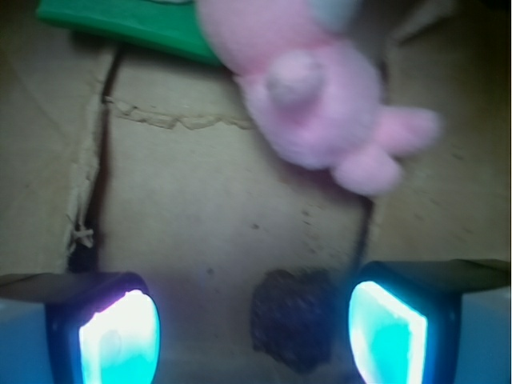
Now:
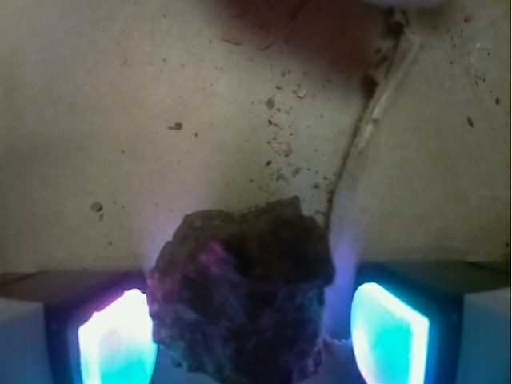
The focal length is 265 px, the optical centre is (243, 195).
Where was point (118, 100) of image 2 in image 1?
[224, 214]
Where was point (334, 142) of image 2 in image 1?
[341, 232]
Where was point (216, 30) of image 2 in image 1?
[275, 175]
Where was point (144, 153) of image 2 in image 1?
[238, 241]
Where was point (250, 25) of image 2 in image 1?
[293, 171]
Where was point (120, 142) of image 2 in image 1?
[225, 236]
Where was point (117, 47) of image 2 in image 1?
[223, 186]
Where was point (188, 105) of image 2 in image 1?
[261, 215]
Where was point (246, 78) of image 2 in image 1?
[292, 200]
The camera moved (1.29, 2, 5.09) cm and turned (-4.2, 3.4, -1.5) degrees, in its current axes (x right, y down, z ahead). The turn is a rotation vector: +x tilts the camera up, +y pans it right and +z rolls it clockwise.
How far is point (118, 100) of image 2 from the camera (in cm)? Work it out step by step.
Match in image 1: (224, 214)
Lens distortion: small
Without the rotation = (224, 214) rotated by (4.2, -3.4, 1.5) degrees = (208, 194)
Disparity in y = 194 - 100 = 94 px
Pixels from centre = 194 - 195 = -1 px
Depth = (focal length × move down - pixels from centre × move ahead) / disparity = (265 × 2 - (-1) × 5.09) / 94 = (530 - (-5.09)) / 94 = 535.09 / 94 = 5.7 cm
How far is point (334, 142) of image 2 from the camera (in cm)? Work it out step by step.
Match in image 1: (341, 232)
Lens distortion: small
Without the rotation = (341, 232) rotated by (4.2, -3.4, 1.5) degrees = (322, 214)
Disparity in y = 214 - 142 = 72 px
Pixels from centre = 214 - 195 = 19 px
Depth = (focal length × move down - pixels from centre × move ahead) / disparity = (265 × 2 - 19 × 5.09) / 72 = (530 - 96.71) / 72 = 433.29 / 72 = 6.0 cm
